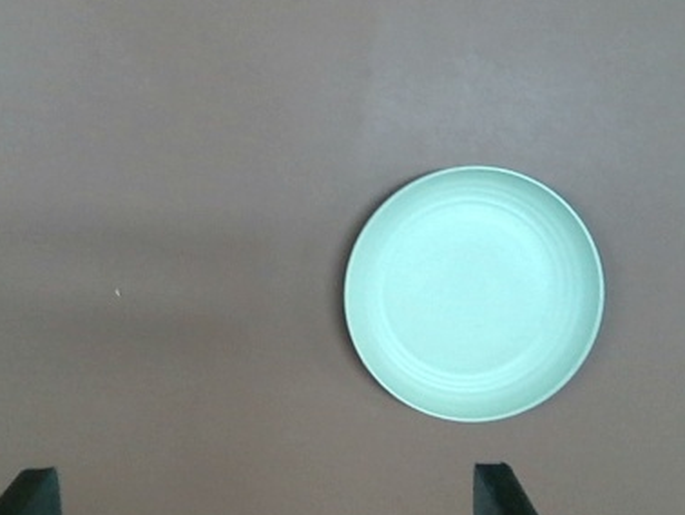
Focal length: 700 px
Q: depth from camera for the point at <270, 205>
Roughly is fine. Say it as you would aloud.
A: twenty-five inches
Q: depth from camera for the point at <281, 367>
Roughly is fine. Say it as you would aloud.
A: twenty-five inches
Q: depth from camera for the point at <243, 216>
Roughly is fine. Say it as you would aloud.
A: twenty-five inches
Q: depth from camera for the point at <617, 287>
Roughly is fine. Say it as you would aloud.
A: twenty-five inches
